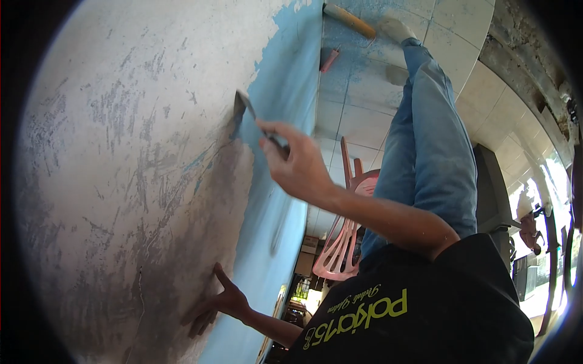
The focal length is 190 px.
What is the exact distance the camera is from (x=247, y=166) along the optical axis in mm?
369

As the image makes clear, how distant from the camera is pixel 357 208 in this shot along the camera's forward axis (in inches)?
9.09

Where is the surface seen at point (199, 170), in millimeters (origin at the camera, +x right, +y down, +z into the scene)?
(-135, -21, 220)

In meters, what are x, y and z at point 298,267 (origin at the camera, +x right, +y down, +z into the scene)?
(-0.067, 1.524, 3.253)

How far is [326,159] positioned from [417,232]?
4.065ft

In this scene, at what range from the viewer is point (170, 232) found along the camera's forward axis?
0.595ft

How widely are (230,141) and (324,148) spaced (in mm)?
1098

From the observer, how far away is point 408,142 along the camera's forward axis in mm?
497

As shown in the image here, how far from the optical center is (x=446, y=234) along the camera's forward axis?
0.211 metres

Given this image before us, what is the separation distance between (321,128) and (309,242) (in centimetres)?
258.4

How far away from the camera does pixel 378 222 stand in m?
0.233

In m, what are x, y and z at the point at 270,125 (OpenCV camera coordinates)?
(-0.042, -0.082, 0.240)

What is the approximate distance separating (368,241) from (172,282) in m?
0.417

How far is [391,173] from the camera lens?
0.480 metres

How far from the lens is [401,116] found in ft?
1.989

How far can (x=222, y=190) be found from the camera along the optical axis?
0.296m
